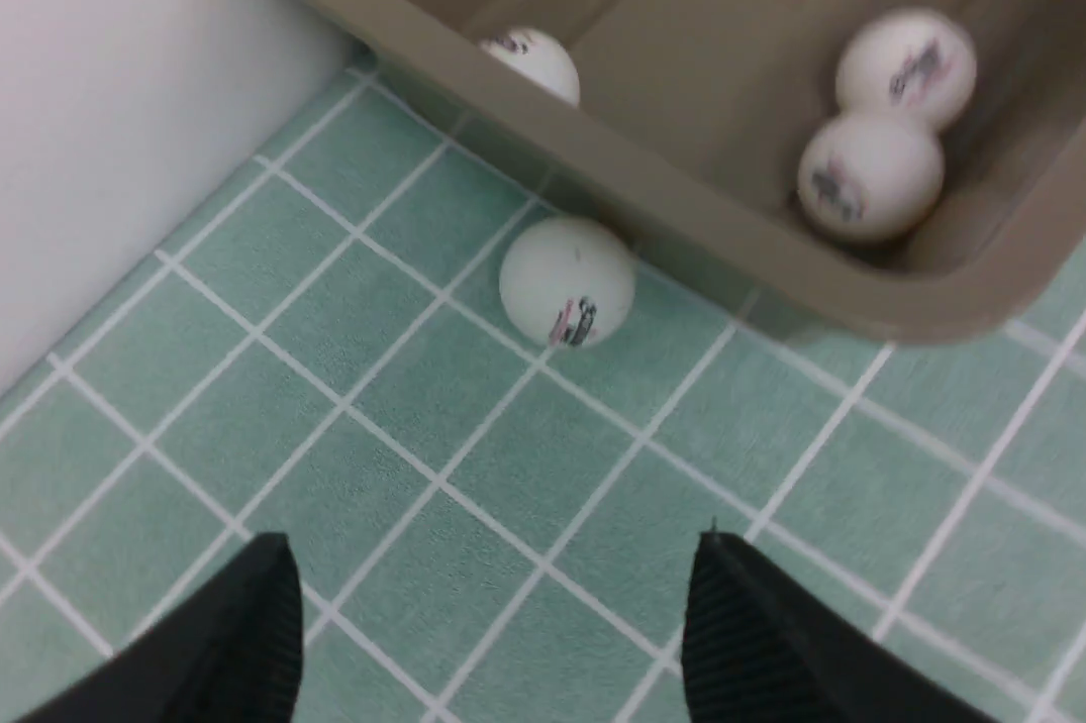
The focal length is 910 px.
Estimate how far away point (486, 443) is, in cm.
29.8
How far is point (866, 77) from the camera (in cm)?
32.4
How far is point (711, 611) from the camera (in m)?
0.11
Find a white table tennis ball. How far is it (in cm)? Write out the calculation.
Location: (570, 265)
Opposite edges: (500, 275), (634, 287)
Size in pixels = √((634 - 500)² + (287 - 275)²) = 135 px
True size ≈ 4.4 cm
Distance from the camera = focal length × true size / size in pixels = 910 × 4.4 / 135 = 29.7 cm
